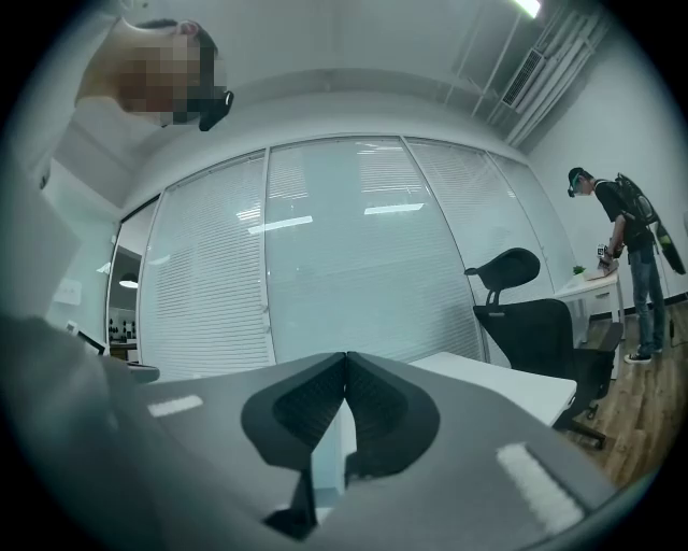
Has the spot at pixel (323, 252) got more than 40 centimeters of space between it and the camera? Yep
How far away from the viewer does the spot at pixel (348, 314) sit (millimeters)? Approximately 729 millimeters.
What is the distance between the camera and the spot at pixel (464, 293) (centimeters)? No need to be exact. The spot at pixel (464, 293) sits about 77 centimeters away.
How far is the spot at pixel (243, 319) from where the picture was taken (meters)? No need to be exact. 0.70 meters, roughly.
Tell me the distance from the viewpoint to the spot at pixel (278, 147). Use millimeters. Around 1028 millimeters.
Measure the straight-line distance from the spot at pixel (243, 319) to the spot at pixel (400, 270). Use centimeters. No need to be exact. It comes to 81 centimeters.
